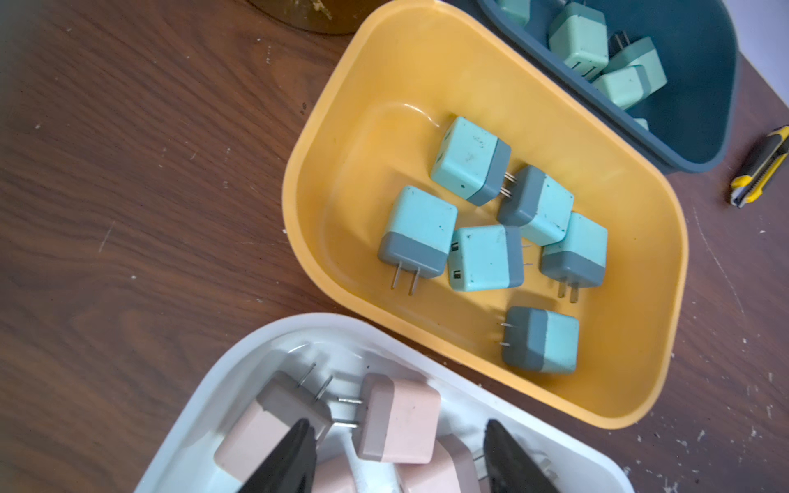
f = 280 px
Operator: If a right-to-left scan line sweeps across the photo, does it pass the gripper before or after the mint green plug at (576,33)?
Robot: After.
Operator: In an unaltered print of this photo, which half, right or left, should you tell a friend to check for the mint green plug at (576,33)?
Robot: Right.
